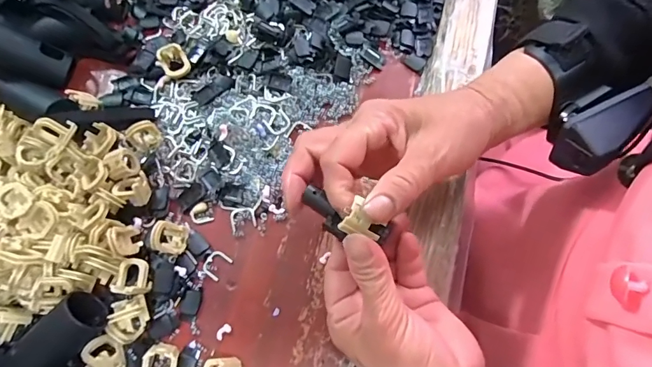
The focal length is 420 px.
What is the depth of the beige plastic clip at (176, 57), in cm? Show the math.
Edge pixels: (162, 46), (184, 76)
Real size ~ 3.1 cm
Apparent size = sqrt((184 - 162)**2 + (76 - 46)**2) = 37 px
Depth = focal length * real size / apparent size = 420 * 3.1 / 37 = 35.2 cm
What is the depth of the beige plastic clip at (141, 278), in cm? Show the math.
Edge pixels: (109, 285), (151, 285)
Real size ~ 3.0 cm
Apparent size = 151 - 109 = 42 px
Depth = focal length * real size / apparent size = 420 * 3.0 / 42 = 30.0 cm
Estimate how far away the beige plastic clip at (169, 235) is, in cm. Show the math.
Edge pixels: (149, 234), (187, 242)
Real size ~ 2.8 cm
Apparent size = sqrt((187 - 149)**2 + (242 - 234)**2) = 39 px
Depth = focal length * real size / apparent size = 420 * 2.8 / 39 = 30.2 cm
